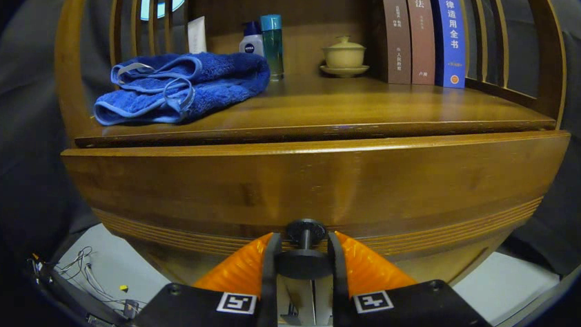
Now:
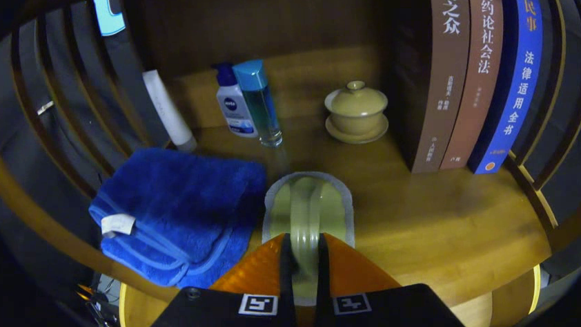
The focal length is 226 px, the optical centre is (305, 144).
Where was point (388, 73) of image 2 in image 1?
[367, 37]
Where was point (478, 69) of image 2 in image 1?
[416, 5]
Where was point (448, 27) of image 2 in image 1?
out of view
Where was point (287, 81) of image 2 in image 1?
[295, 45]
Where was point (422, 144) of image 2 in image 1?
[390, 56]
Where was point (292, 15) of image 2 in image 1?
[303, 1]
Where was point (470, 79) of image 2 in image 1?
[412, 10]
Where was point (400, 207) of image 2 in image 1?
[379, 89]
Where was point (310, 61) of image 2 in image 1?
[312, 31]
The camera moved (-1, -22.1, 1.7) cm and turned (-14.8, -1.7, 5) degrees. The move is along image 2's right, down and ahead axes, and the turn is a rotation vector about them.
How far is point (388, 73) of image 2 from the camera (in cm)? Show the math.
Same point in image 1: (367, 37)
Lens distortion: too large to triangulate
Estimated depth: about 30.8 cm
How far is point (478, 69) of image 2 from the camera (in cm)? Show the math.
Same point in image 1: (416, 5)
Lens distortion: too large to triangulate
Estimated depth: about 14.3 cm
